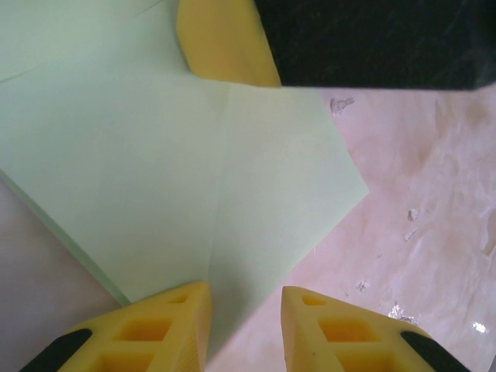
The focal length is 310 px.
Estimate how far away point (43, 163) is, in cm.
7.2
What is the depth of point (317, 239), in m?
0.118
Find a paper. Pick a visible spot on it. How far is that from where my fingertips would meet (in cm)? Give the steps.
Where the fingertips would meet: at (245, 300), depth ≈ 9.4 cm
Paper: at (174, 178), depth ≈ 8.8 cm
Forward = object depth - fingertip depth = 8.8 - 9.4 = -0.6 cm
Right of the fingertips ≈ -2.1 cm
Down from the fingertips ≈ -3.7 cm
Distance = sqrt(forward^2 + right^2 + down^2) = sqrt((-0.6)^2 + (-2.1)^2 + (-3.7)^2) = 4.3 cm
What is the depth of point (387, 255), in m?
0.142
